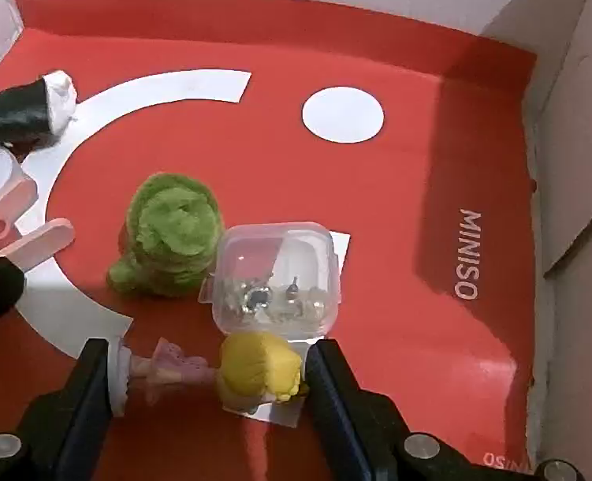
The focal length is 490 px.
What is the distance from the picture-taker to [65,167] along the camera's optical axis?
17.2 cm

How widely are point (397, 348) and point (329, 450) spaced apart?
0.05m

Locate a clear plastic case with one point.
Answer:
[276,285]

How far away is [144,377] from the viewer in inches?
4.27

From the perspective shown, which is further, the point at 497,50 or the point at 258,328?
the point at 497,50

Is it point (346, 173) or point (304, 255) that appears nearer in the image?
point (304, 255)

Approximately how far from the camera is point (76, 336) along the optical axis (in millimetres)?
132

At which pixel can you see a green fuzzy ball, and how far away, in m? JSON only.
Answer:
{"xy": [169, 229], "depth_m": 0.122}

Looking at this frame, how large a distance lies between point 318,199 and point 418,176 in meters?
0.04

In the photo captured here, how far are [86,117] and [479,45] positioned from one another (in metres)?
0.17

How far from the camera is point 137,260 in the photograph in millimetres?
129

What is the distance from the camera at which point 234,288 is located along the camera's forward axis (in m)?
0.13

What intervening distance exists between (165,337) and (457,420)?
8.6 cm

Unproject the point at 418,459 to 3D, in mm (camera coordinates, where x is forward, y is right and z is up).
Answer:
(77, 23, -38)

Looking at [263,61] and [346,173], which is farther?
[263,61]

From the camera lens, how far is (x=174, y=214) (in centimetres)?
12.3

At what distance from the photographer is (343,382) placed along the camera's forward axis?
0.327 feet

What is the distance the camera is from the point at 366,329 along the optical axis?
5.45 inches

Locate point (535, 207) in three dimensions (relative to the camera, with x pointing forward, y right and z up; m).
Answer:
(0.165, 0.090, 0.011)
